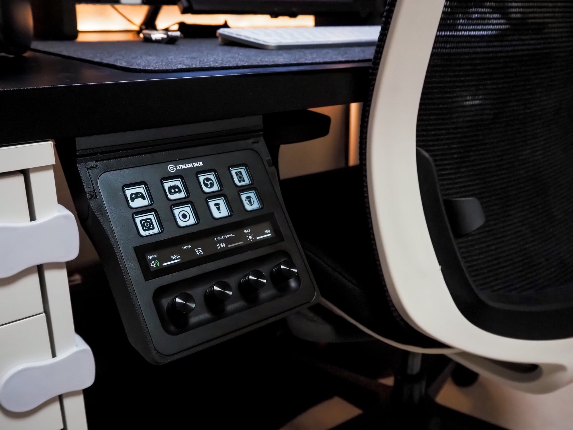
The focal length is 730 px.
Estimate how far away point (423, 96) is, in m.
0.54
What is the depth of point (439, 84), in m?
0.54
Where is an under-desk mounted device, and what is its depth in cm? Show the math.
Position in the image: (189, 231)
Edge pixels: (113, 135), (260, 323)
Apparent size = sqrt((260 - 113)^2 + (323 - 135)^2) = 239 px
Real size ≈ 16.9 cm
Distance = focal length * real size / apparent size = 730 * 16.9 / 239 = 51.6 cm
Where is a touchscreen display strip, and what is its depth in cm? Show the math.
Position in the image: (206, 246)
Edge pixels: (139, 263), (277, 227)
Apparent size = sqrt((277 - 139)^2 + (263 - 227)^2) = 143 px
Real size ≈ 10.2 cm
Distance = focal length * real size / apparent size = 730 * 10.2 / 143 = 52.1 cm
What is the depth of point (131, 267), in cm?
49.1
